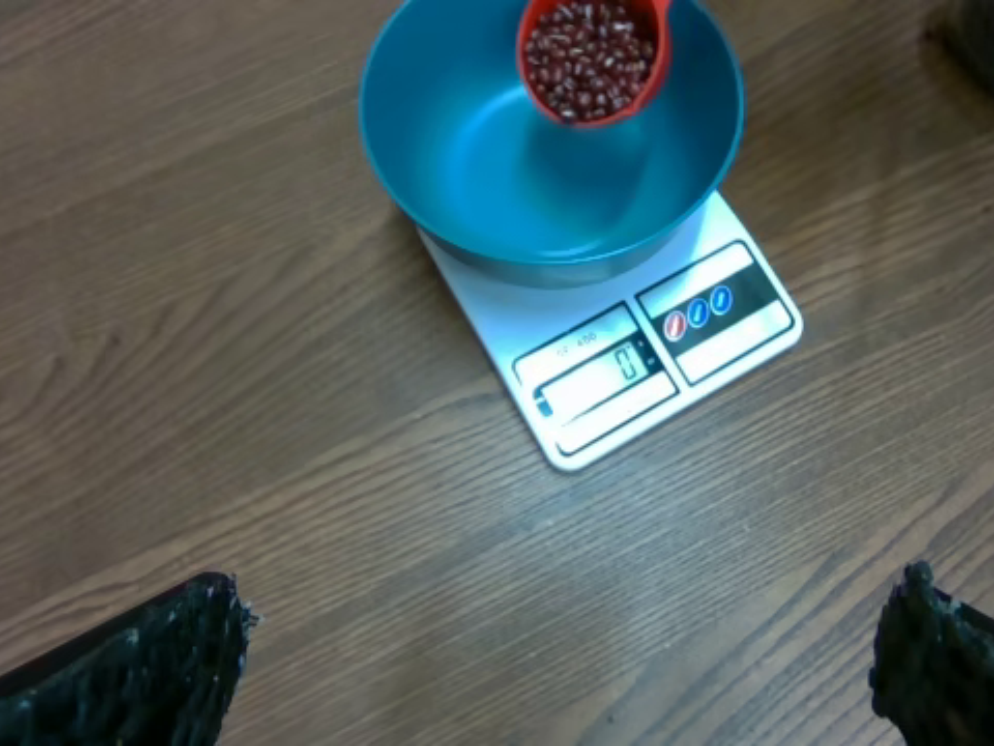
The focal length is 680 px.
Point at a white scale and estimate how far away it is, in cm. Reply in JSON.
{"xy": [614, 351], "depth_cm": 34.3}
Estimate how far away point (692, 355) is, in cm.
34.6
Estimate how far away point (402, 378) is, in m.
0.36
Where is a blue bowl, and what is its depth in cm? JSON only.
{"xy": [553, 199], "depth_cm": 34.8}
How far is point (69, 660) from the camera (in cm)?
6.7
